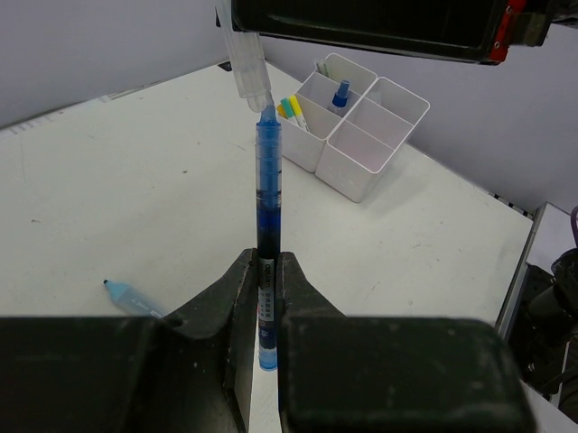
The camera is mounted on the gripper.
The camera sees point column 466, row 88 at a depth of 652 mm.
Measured from the camera, the closer of point column 347, row 417 and point column 140, row 307 is point column 347, row 417.
Comparing how far point column 459, row 95 and point column 340, row 242 are from the camera, the nearer is point column 340, row 242.
Looking through the camera, point column 479, row 176 is about 721 mm away.
